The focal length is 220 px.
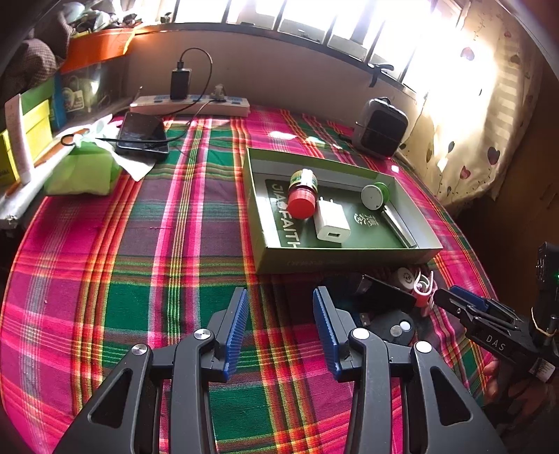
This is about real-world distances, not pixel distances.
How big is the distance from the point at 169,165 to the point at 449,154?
2.487ft

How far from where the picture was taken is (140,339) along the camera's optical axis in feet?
0.370

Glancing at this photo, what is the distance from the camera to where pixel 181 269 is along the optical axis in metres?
0.156

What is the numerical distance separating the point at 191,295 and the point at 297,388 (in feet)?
0.331

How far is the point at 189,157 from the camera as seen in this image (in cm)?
25.1

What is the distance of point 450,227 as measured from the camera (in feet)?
1.175

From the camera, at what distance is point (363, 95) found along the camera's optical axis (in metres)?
0.511

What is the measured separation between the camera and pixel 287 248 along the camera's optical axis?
0.491 ft

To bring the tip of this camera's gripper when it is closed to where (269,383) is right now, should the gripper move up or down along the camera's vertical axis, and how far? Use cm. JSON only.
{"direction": "down", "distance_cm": 6.3}

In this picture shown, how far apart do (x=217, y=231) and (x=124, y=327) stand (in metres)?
0.116

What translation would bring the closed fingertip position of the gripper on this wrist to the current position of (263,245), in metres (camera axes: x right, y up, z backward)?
(-0.010, 0.029, -0.019)

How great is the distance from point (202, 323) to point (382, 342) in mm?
115

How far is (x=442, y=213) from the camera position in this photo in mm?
389

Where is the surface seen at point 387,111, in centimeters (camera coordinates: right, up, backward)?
(23.5, 27.1, -36.3)

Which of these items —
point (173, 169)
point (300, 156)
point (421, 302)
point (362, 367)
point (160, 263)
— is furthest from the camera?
point (300, 156)

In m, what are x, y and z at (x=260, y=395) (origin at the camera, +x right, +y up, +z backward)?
(-0.012, -0.103, -0.113)

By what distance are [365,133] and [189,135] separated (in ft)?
1.169

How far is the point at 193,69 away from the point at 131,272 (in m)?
0.539

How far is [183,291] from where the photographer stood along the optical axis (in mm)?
146

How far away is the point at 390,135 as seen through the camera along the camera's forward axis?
0.400m

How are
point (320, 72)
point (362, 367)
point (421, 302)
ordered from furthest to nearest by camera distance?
point (320, 72), point (421, 302), point (362, 367)

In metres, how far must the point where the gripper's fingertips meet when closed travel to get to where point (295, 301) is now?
0.041

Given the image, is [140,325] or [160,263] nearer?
[140,325]

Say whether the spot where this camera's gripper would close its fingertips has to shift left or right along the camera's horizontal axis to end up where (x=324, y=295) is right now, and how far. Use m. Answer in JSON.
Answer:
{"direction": "right", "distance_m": 0.024}

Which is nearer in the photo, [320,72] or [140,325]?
[140,325]

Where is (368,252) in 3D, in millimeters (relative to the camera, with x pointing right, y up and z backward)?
(79, -13, -177)

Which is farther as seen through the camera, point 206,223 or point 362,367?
point 206,223
